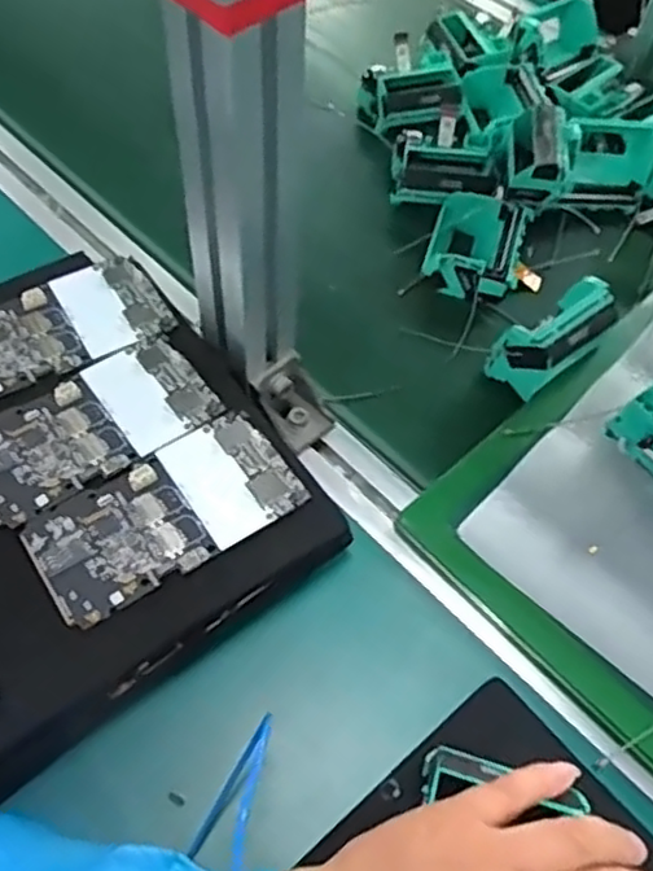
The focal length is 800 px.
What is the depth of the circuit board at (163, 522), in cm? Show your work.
Endpoints: (43, 583), (277, 452)
Physical span ≈ 13.2 cm
Span in pixels = √((277 - 43)² + (583 - 452)²) = 268 px
Distance = focal length · physical span / span in pixels = 800 · 13.2 / 268 = 39.4 cm
